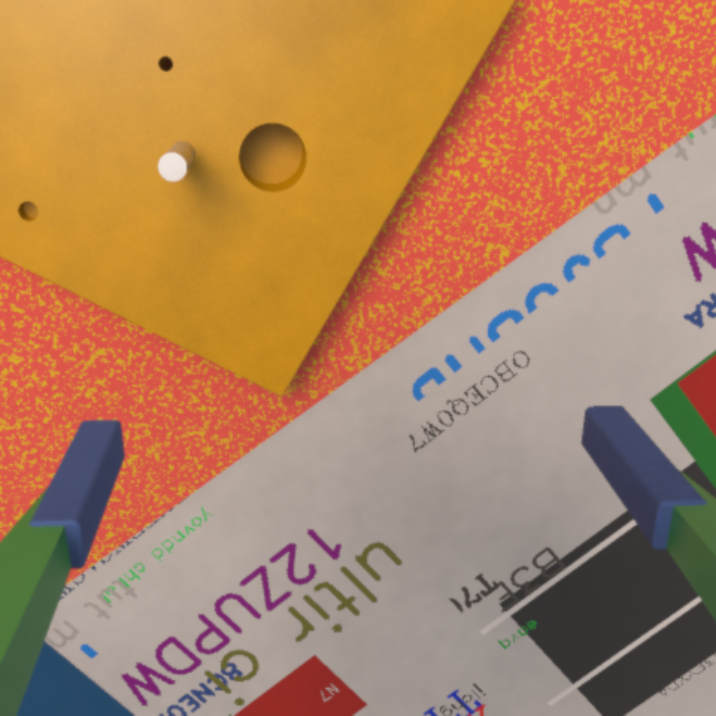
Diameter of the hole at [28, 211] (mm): 6 mm
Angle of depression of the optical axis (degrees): 70°
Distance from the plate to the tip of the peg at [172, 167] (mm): 42 mm
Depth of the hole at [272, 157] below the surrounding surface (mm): 22 mm
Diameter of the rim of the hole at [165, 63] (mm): 4 mm
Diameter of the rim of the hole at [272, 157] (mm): 22 mm
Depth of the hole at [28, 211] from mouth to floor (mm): 7 mm
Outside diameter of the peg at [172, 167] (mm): 8 mm
